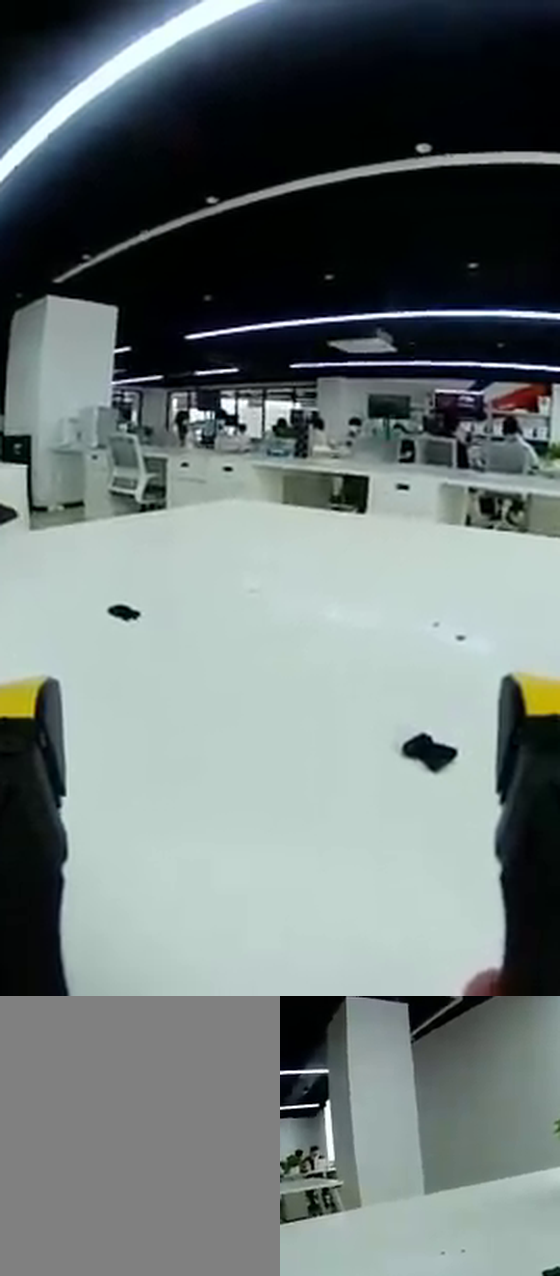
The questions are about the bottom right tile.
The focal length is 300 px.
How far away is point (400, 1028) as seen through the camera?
314.0 cm

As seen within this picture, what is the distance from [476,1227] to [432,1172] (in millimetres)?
3365

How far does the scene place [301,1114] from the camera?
17.755 feet

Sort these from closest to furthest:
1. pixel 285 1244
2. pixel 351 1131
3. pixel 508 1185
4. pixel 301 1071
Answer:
pixel 285 1244, pixel 508 1185, pixel 351 1131, pixel 301 1071

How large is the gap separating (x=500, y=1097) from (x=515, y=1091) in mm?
212

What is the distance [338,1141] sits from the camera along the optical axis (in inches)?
120.47

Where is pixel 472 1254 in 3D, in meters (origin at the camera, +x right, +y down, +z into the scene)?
(0.082, 0.187, 0.442)

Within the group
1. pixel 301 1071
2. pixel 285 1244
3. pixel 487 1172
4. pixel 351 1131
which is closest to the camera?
pixel 285 1244

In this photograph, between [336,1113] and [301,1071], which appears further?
[301,1071]

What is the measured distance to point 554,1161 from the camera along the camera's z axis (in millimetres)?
2412

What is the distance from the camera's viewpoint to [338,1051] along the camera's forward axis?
3.029 meters

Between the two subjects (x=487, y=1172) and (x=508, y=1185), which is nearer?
(x=508, y=1185)

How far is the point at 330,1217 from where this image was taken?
857mm

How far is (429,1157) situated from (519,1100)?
1615 millimetres

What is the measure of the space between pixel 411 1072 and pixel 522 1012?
51.67 inches

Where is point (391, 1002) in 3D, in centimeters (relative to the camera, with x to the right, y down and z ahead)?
(-32.8, -151.5, 311.8)

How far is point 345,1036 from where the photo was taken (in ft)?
9.437

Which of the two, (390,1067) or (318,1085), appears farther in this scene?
(318,1085)

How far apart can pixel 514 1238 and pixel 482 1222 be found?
0.474 ft

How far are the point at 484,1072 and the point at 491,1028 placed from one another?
1.600ft

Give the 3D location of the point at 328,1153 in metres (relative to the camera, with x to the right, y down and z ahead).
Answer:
(-1.540, 0.256, 4.855)

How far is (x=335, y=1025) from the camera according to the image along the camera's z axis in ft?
10.210

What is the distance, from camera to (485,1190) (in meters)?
0.997
